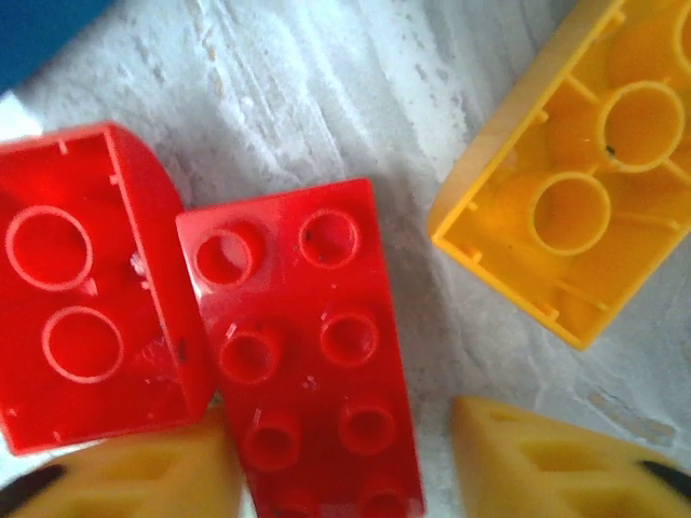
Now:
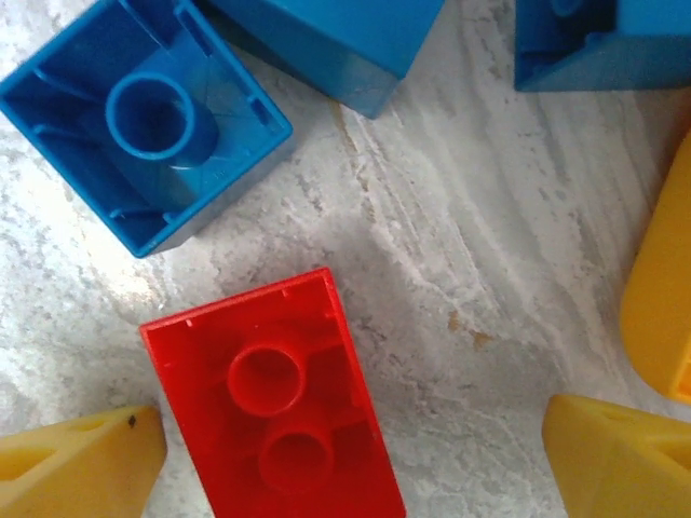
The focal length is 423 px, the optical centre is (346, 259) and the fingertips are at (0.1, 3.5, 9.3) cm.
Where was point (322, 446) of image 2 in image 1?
[116, 329]
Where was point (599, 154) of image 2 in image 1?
[491, 26]
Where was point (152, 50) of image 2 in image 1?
out of view
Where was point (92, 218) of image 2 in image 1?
out of view
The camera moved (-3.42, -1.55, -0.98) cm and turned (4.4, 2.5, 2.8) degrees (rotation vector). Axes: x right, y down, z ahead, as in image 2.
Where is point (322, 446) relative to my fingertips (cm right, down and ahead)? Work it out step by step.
In image 1: (116, 329)
Lens distortion: small
With the camera's turn undone = (116, 329) rotated by (-4.4, -2.5, -2.8) degrees = (92, 377)
Disparity in x = 92 - 322 = -230 px
Pixels from centre = 92 - 346 = -254 px
Depth = (focal length · move right - pixels from centre · move ahead) / disparity = (423 · (-3.42) - (-254) · (-0.98)) / (-230) = (-1446.66 - 248.92) / (-230) = -1695.58 / (-230) = 7.4 cm
Right of the camera = (x - centre x) · depth / focal length = (322 - 346) · 7.4 / 423 = -0.4 cm
Down from the camera = (y - centre y) · depth / focal length = (446 - 259) · 7.4 / 423 = 3.3 cm
From the fingertips = (right, down, depth) - fingertips = (-0.4, 3.3, 7.4) - (0.1, 3.5, 9.3) = (-0.5, -0.2, -1.9) cm
Between the fingers? maybe
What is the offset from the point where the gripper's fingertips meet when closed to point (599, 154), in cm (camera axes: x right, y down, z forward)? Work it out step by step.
In image 1: (491, 26)
Lens distortion: small
With the camera's turn undone = (491, 26) rotated by (-4.4, -2.5, -2.8) degrees = (455, 63)
Disparity in x = 455 - 599 = -144 px
Pixels from centre = 455 - 346 = 109 px
Depth = (focal length · move right - pixels from centre · move ahead) / disparity = (423 · (-3.42) - 109 · (-0.98)) / (-144) = (-1446.66 - (-106.82)) / (-144) = -1339.84 / (-144) = 9.3 cm
Right of the camera = (x - centre x) · depth / focal length = (599 - 346) · 9.3 / 423 = 5.6 cm
Down from the camera = (y - centre y) · depth / focal length = (154 - 259) · 9.3 / 423 = -2.3 cm
From the fingertips = (right, down, depth) - fingertips = (5.6, -2.3, 9.3) - (0.1, 3.5, 9.3) = (5.5, -5.8, 0.0) cm
Between the fingers? no
